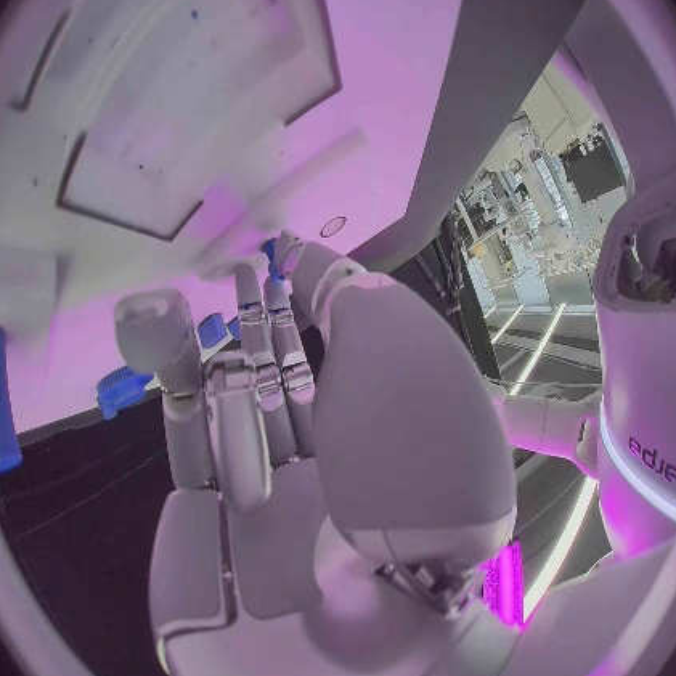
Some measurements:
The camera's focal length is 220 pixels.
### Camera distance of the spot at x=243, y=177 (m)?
Roughly 0.072 metres

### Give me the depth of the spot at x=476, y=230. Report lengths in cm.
Roughly 258.3 centimetres

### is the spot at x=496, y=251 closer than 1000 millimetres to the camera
Nope

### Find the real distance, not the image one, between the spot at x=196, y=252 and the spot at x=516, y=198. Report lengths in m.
Roughly 3.601 metres

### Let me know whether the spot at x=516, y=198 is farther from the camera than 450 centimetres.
Nope

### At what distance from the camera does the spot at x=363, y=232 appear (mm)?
Roughly 206 millimetres

